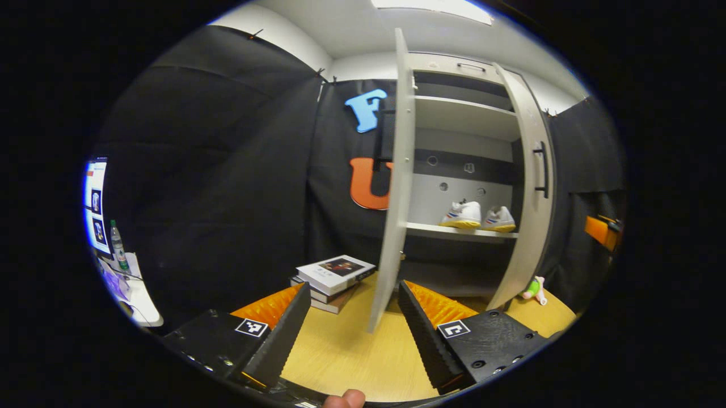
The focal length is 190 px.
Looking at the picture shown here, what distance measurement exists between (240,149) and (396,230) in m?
0.657

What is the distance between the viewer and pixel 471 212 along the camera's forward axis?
417 mm

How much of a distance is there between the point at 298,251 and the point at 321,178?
469 millimetres

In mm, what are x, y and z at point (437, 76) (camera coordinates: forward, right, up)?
(449, 270, 532)

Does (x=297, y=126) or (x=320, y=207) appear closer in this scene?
(x=297, y=126)

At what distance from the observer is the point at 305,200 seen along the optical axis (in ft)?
3.156

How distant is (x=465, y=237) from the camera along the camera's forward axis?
631mm

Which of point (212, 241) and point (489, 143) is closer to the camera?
point (212, 241)

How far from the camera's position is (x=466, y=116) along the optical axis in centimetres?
48.0

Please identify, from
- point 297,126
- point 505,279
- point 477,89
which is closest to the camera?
point 505,279

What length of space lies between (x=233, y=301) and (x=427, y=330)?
32.55 inches

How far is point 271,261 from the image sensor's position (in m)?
0.740

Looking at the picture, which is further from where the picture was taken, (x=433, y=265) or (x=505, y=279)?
(x=433, y=265)

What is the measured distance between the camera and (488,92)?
43.4 centimetres

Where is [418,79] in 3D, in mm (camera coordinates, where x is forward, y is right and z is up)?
(490, 211, 539)

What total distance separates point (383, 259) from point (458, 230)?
28.9 cm

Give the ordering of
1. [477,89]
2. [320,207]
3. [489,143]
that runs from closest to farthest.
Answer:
[477,89]
[489,143]
[320,207]

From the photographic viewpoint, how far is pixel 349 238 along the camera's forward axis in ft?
3.220

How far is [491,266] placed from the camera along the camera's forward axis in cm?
59.2

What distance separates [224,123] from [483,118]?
914 mm

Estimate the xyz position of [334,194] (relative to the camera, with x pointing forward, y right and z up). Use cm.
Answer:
(97.4, -15.1, 7.2)

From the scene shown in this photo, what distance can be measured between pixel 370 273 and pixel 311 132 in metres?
0.880

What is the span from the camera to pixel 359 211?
3.124ft
